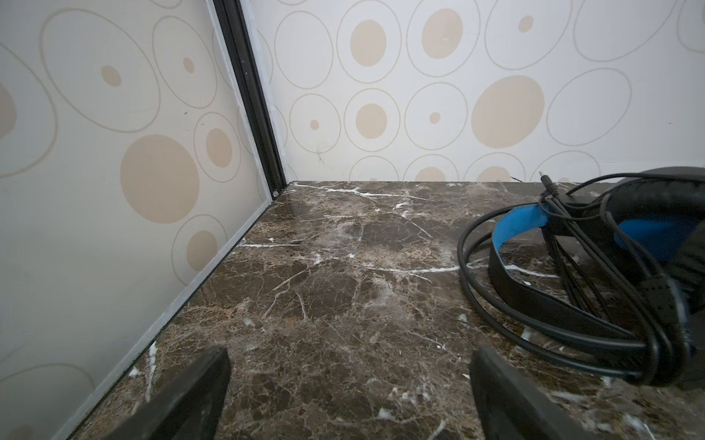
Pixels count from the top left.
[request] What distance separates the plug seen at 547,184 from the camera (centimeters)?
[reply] Somewhere near 28.2 centimeters.
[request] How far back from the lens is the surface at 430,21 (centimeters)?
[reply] Roughly 36.4 centimeters.
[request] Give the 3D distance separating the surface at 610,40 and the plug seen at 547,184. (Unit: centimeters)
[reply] Estimated: 23.7 centimeters.
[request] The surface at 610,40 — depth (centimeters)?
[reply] 33.5 centimeters from the camera.
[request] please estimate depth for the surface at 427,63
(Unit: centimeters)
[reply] It's about 39.2 centimeters away.
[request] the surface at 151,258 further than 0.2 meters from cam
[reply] Yes.
